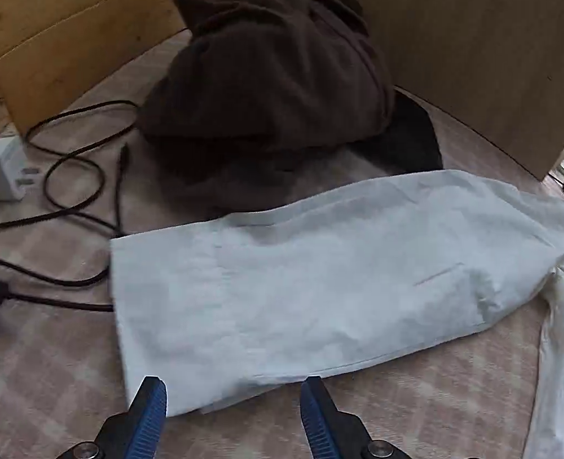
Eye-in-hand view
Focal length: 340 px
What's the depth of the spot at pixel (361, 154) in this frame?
About 32.4 centimetres

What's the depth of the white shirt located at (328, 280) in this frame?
About 20.1 centimetres

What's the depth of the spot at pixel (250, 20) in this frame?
About 20.0 centimetres

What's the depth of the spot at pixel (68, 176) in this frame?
About 23.0 centimetres

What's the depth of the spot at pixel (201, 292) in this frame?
About 18.0 centimetres

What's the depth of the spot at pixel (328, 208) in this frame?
About 22.9 centimetres

